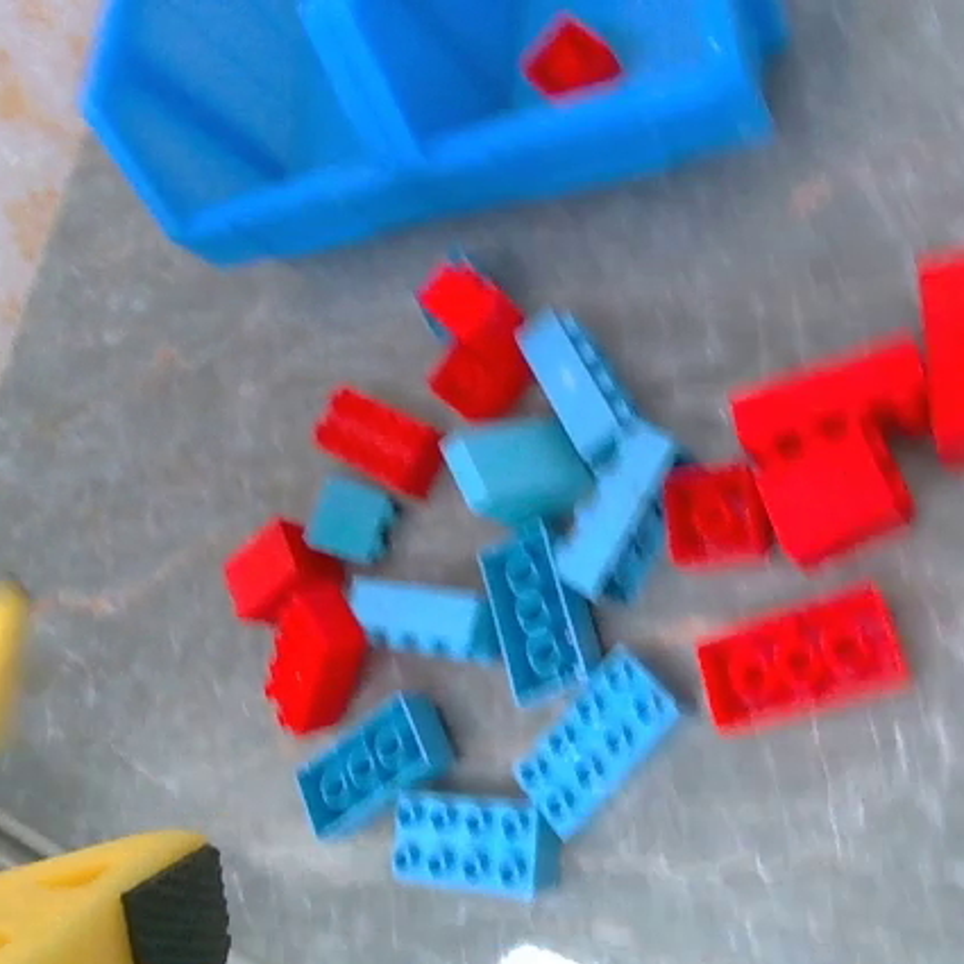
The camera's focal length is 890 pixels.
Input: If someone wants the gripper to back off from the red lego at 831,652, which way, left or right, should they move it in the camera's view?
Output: left
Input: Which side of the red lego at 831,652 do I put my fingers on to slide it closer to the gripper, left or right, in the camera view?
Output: right
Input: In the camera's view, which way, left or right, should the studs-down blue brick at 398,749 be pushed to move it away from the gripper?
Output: left
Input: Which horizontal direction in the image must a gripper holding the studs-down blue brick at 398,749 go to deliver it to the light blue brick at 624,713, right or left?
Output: right
